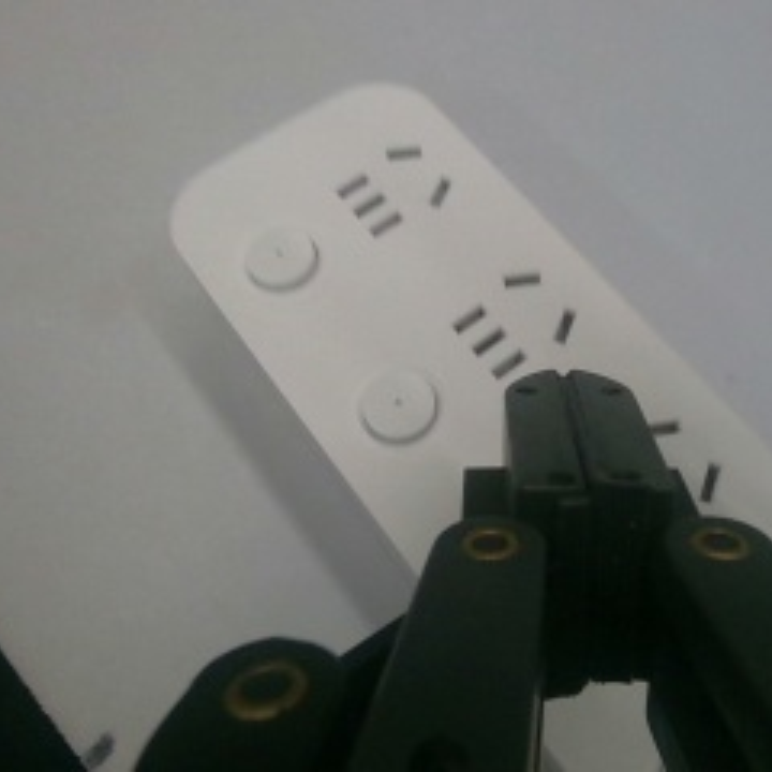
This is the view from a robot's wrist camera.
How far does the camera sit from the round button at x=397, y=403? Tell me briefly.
In this image, the depth of the round button at x=397, y=403 is roughly 13.5 centimeters.

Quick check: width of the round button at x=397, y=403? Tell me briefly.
The width across the round button at x=397, y=403 works out to 1.5 centimeters.

